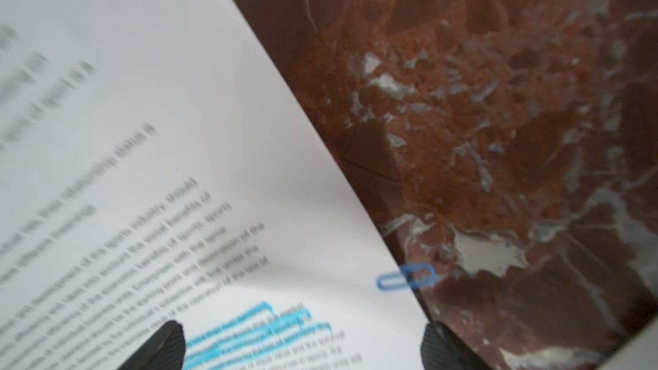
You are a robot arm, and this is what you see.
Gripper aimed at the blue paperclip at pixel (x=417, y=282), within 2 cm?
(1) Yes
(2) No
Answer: 2
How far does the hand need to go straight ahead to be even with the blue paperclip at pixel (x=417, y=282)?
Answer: 1.6 cm
